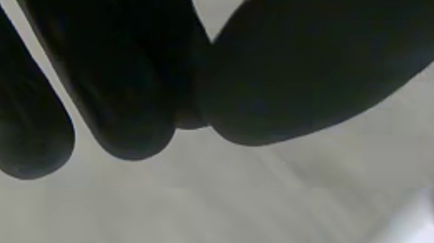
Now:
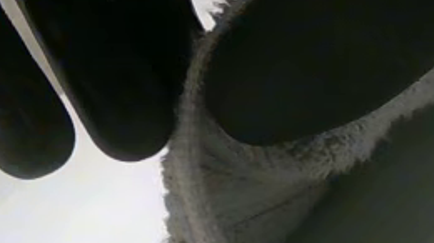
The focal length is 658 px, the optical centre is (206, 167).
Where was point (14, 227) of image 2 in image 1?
out of view
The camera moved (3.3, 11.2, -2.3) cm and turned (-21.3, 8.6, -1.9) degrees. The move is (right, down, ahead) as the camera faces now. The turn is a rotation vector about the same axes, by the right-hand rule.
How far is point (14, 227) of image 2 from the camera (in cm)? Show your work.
In image 1: out of view, so can't triangulate
Estimated depth ≈ 49.1 cm
